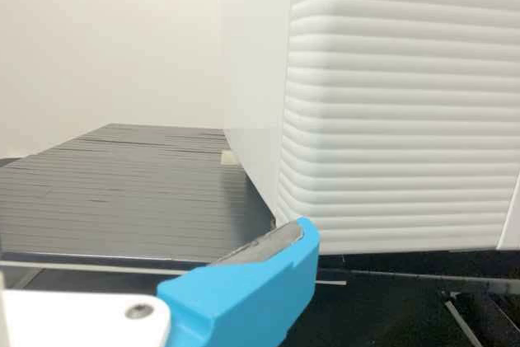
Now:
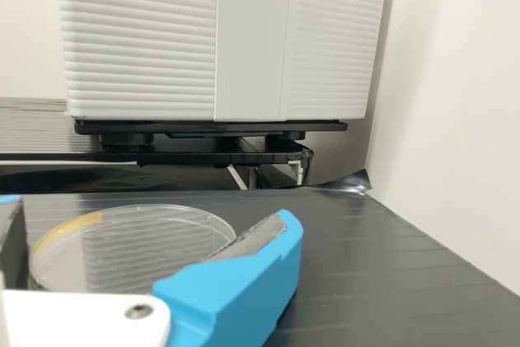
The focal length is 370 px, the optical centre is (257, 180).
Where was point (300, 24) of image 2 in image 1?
out of view
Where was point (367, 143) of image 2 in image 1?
out of view
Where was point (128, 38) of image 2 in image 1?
[403, 140]
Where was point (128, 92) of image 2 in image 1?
[382, 218]
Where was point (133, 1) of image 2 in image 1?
[425, 84]
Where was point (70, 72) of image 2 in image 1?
[307, 192]
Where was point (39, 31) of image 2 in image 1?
[196, 73]
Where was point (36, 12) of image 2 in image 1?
[196, 53]
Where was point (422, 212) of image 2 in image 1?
out of view
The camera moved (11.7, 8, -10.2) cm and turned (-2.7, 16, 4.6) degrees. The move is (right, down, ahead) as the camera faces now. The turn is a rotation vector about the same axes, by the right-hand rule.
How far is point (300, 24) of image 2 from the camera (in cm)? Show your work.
Same point in image 1: out of view, so can't triangulate
Estimated depth ≈ 34.4 cm
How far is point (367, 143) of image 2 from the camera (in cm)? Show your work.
Same point in image 1: out of view, so can't triangulate
Estimated depth ≈ 45.9 cm
